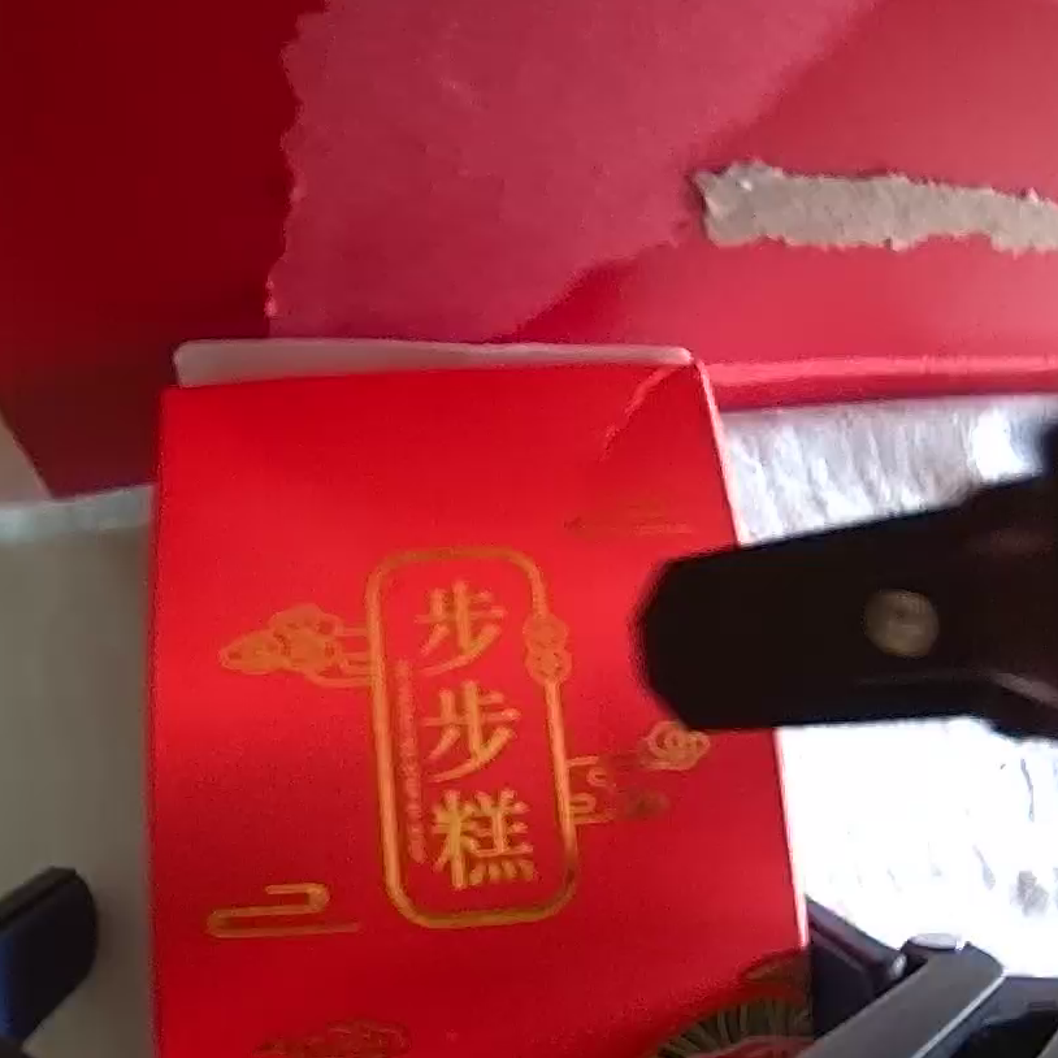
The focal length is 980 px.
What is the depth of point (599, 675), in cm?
11.5
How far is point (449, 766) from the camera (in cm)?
11.3
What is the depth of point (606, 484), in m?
0.12
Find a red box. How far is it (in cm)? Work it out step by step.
Location: (441, 858)
Edge pixels: (151, 775), (775, 757)
Size in pixels = √((775 − 151)² + (775 − 757)²) = 624 px
Physical size ≈ 7.5 cm
Distance from the camera = focal length × physical size ÷ size in pixels = 980 × 7.5 ÷ 624 = 11.8 cm
